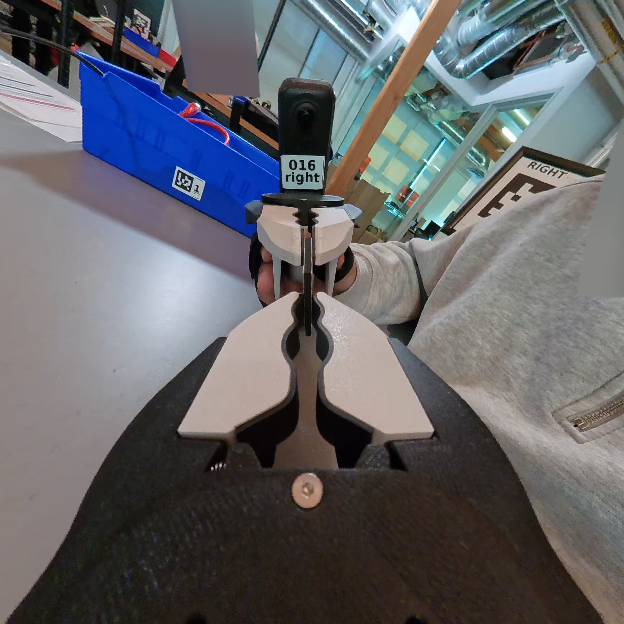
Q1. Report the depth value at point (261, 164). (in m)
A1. 0.532 metres.

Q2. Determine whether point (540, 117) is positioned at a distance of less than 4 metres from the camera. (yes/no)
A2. Yes.

